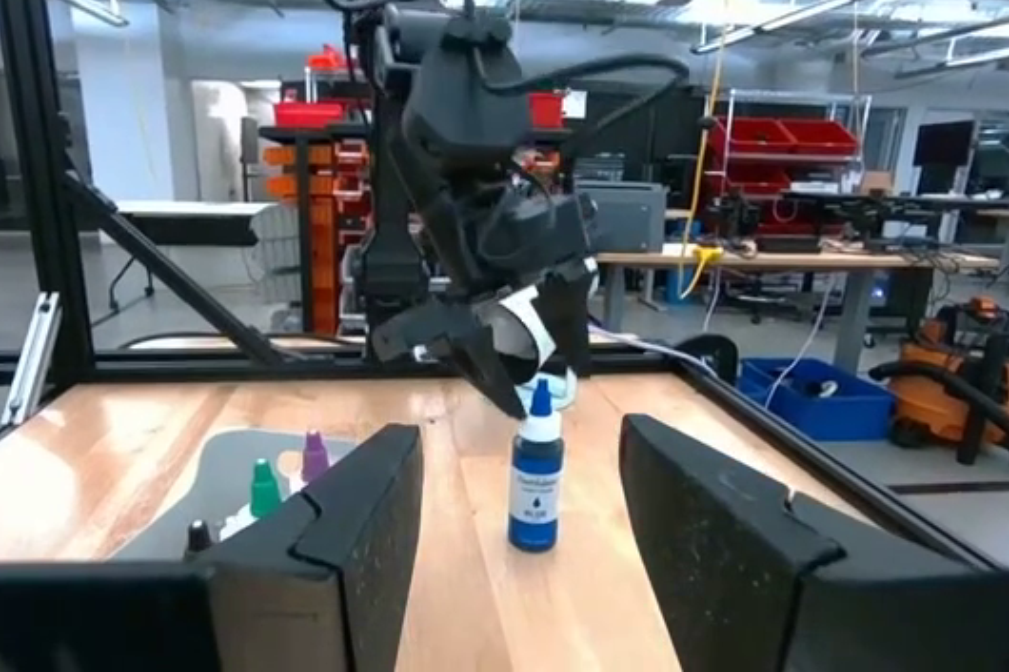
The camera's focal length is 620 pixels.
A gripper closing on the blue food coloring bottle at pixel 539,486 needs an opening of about 1.2 inches.
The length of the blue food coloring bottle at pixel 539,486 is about 4.6 inches.
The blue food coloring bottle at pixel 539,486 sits 15.3 inches from the camera.
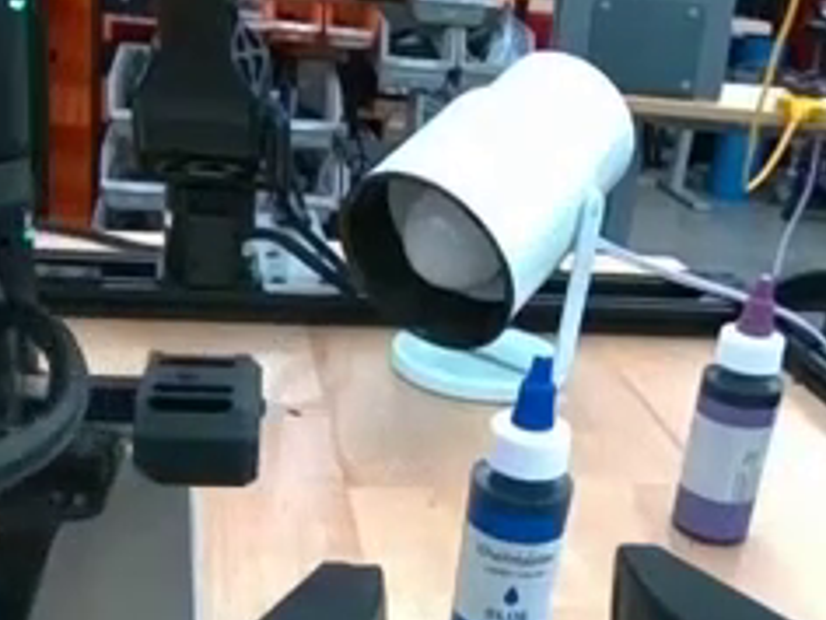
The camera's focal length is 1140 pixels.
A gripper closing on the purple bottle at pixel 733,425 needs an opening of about 1.3 inches.
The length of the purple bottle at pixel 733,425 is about 4.5 inches.
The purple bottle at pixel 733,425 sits 18.1 inches from the camera.
